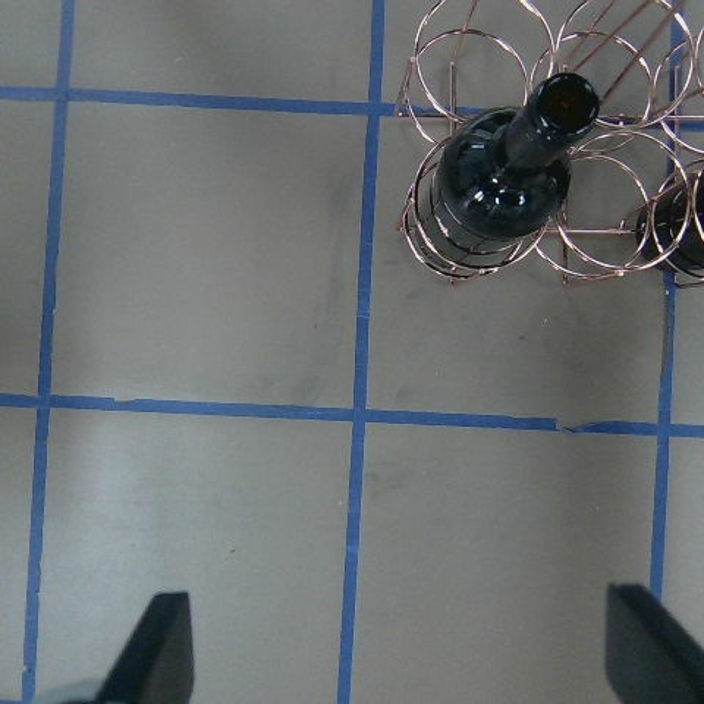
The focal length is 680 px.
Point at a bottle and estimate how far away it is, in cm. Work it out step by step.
Position in the image: (497, 184)
Opposite edges: (472, 119), (552, 213)
Apparent size = √((552 - 472)² + (213 - 119)²) = 123 px
Actual size ≈ 6.6 cm
Depth = focal length · actual size / apparent size = 680 · 6.6 / 123 = 36.5 cm
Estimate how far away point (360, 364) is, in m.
0.524
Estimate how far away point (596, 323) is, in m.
0.525
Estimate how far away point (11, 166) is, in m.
0.522
